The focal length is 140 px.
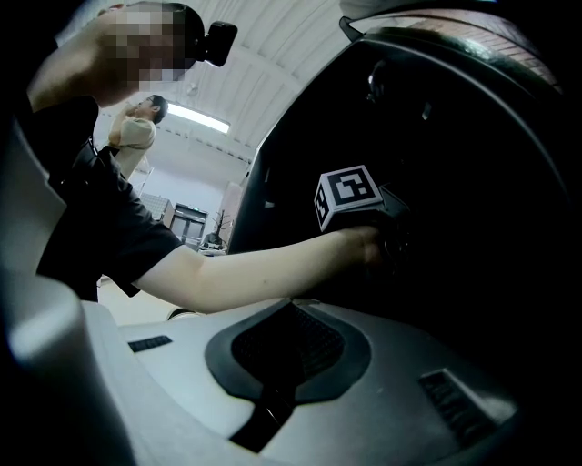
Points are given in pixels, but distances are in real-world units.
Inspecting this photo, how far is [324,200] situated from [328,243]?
0.059m

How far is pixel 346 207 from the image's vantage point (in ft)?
0.508

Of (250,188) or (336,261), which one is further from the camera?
(250,188)

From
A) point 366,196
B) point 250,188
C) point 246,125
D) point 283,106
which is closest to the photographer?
point 366,196

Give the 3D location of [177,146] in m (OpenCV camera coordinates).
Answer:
(-2.356, -1.757, 2.059)

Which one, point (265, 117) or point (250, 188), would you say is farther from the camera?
point (265, 117)

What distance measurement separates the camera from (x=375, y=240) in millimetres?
164

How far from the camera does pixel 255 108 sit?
5.283ft

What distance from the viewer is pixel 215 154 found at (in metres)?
2.492

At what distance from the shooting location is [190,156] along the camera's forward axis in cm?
230.8

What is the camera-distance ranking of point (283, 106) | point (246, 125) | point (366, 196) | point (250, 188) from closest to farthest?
point (366, 196), point (250, 188), point (283, 106), point (246, 125)

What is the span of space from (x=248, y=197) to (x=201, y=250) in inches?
51.67

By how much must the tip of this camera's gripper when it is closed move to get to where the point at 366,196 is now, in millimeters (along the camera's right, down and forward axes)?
(96, -95, 44)

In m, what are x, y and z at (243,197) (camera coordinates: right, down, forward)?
(-0.105, -0.074, 0.281)

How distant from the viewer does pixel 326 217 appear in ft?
0.595

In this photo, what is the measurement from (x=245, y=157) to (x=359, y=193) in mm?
3011

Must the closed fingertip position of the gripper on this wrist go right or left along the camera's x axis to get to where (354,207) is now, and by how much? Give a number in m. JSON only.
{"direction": "right", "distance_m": 0.080}

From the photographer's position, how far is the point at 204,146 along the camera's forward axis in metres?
2.297

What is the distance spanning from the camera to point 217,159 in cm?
256.3

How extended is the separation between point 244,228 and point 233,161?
3.100 metres

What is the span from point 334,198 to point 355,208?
2.8 cm

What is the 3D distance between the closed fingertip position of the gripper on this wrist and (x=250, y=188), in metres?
0.252

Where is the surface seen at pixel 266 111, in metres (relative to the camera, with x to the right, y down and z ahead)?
(-0.379, -1.796, 1.652)

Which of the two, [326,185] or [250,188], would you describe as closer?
[326,185]

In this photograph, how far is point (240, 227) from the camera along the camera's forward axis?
265mm
